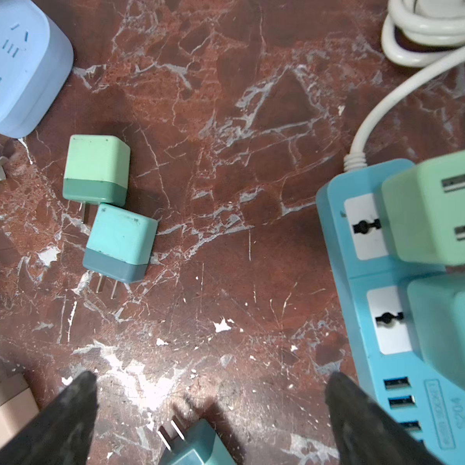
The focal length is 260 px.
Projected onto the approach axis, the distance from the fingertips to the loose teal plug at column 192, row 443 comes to 3.4cm.
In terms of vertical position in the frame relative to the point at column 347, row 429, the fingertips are further up.
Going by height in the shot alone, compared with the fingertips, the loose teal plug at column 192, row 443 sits lower.
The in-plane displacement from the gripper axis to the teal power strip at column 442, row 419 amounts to 12.6cm to the right and 5.7cm down.
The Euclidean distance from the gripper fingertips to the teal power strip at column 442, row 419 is 14.0cm.
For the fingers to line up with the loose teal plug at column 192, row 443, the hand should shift 0.9cm to the left.
